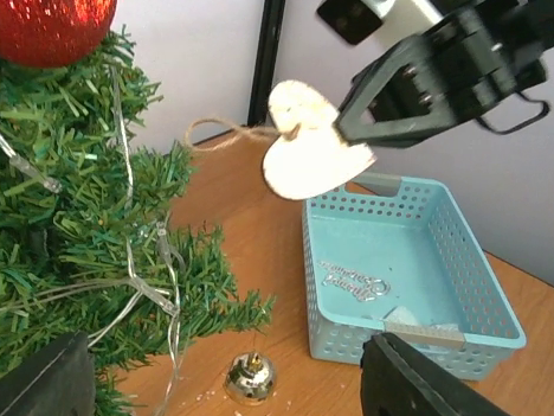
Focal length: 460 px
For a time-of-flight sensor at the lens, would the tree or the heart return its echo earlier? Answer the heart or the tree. The tree.
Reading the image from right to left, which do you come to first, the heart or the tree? The heart.
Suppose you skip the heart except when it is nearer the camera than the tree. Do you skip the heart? Yes.
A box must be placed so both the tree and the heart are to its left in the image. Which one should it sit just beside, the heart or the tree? The heart.
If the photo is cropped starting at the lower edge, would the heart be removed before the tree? No.
